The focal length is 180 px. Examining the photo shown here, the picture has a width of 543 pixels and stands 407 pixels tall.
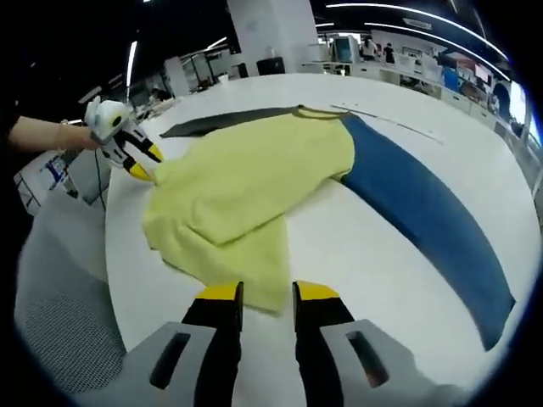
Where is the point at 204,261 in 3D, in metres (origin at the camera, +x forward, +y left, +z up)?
(0.154, 0.060, -0.053)

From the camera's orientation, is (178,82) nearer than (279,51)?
No

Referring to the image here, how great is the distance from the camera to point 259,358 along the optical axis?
92 mm

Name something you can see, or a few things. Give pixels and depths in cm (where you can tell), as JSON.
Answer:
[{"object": "garment", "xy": [246, 186], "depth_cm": 21.7}, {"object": "dark strip", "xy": [226, 121], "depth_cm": 40.5}, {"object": "grey mesh chair", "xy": [60, 288]}, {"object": "blue strip", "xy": [423, 213]}]

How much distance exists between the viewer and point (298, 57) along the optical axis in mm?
2109

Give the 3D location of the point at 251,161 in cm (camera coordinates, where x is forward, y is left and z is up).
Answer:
(25.3, 2.4, 6.2)

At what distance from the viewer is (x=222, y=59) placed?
4181mm

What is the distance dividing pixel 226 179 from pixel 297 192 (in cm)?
10.0

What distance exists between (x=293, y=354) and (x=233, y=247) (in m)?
0.107

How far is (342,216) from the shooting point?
163 millimetres

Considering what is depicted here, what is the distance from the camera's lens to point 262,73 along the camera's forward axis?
2.250 m

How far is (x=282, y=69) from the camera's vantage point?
2196mm

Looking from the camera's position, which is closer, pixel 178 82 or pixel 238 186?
pixel 238 186

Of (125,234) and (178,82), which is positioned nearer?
(125,234)

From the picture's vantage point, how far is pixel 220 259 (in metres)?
0.153

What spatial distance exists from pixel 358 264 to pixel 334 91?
0.582 metres

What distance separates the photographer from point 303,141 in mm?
263

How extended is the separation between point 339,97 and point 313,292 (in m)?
0.537
